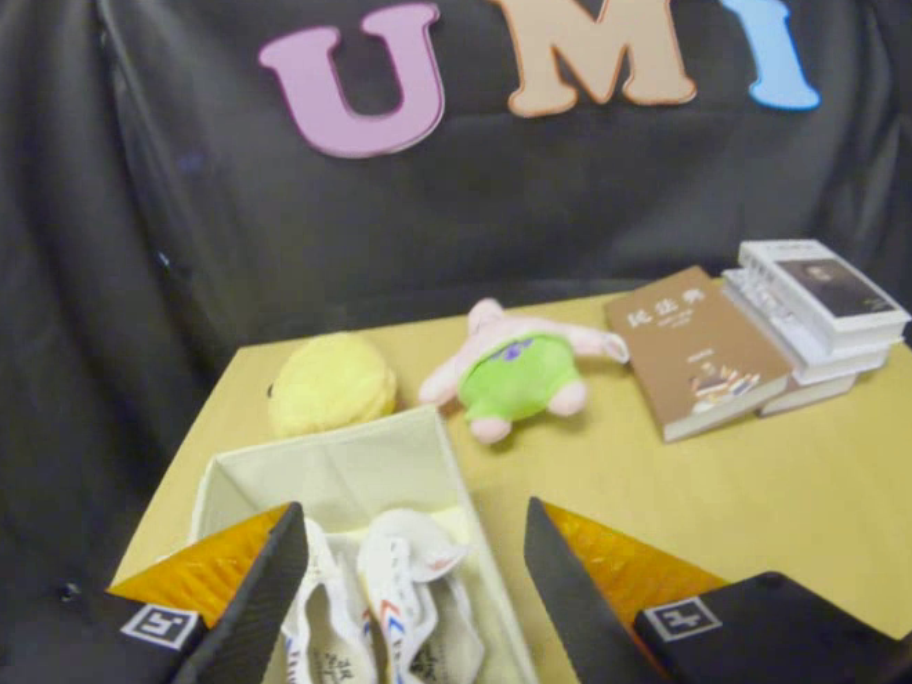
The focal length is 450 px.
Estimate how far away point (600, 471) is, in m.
0.446
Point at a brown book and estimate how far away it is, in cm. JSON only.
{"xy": [697, 351], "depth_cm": 49.5}
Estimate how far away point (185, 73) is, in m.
0.624
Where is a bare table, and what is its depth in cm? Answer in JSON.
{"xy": [773, 489], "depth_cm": 35.3}
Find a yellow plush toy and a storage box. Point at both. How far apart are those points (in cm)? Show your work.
Yellow plush toy: pixel (330, 383), depth ≈ 51.0 cm
Storage box: pixel (357, 464), depth ≈ 36.1 cm
Difference across the image ≈ 8.1 cm
Depth difference = 51.0 - 36.1 = 14.9 cm
Distance = √(difference across the image² + depth difference²) = √(8.1² + 14.9²) = 17.0 cm
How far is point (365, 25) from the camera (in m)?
0.577
